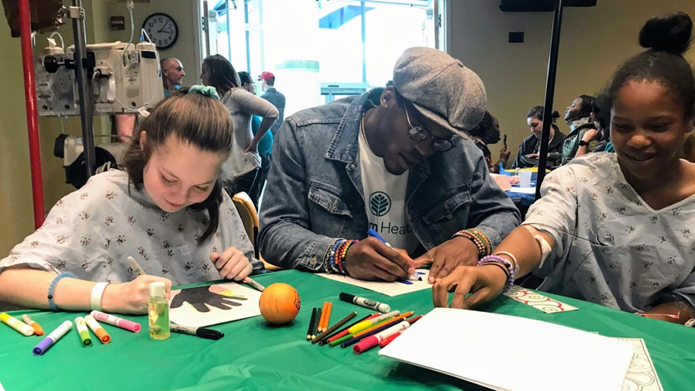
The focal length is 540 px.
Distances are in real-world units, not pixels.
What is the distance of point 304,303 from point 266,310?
141mm

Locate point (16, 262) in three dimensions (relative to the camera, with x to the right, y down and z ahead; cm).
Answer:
(-65, 13, 107)

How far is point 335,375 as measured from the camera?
0.76 meters

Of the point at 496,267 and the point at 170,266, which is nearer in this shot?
the point at 496,267

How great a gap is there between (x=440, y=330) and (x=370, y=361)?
13 centimetres

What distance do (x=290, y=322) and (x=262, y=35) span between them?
22.7 ft

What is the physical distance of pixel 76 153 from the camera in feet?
7.85

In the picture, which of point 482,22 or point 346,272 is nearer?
point 346,272

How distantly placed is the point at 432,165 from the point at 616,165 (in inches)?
19.2

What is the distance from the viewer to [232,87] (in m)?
3.74

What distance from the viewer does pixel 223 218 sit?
4.70 feet

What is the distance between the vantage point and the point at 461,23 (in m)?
5.46

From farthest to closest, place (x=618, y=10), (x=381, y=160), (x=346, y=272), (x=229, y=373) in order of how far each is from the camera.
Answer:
(x=618, y=10) → (x=381, y=160) → (x=346, y=272) → (x=229, y=373)

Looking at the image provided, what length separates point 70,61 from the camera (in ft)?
7.20

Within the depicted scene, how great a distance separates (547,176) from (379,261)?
558 millimetres

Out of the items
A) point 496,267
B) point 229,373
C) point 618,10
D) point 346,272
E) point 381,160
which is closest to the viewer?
point 229,373

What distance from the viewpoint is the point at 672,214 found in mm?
1272

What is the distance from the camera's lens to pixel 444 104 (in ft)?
4.45

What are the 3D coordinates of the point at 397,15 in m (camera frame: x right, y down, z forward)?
(0.64, -2.33, 6.99)

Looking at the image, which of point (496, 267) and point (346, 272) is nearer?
point (496, 267)

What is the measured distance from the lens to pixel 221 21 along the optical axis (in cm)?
578

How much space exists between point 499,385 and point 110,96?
208 cm

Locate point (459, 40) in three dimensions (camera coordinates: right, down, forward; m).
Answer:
(1.14, -1.57, 5.47)
